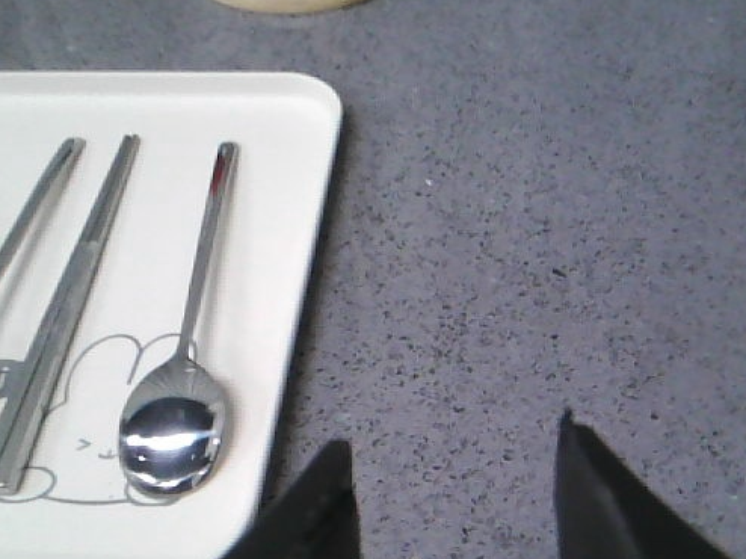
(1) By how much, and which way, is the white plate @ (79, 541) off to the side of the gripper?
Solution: Left by 4.8 inches.
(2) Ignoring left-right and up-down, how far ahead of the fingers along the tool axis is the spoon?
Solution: 5.1 inches.
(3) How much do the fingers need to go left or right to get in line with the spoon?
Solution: Left by 3.9 inches.
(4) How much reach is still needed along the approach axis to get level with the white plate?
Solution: 3.9 inches.
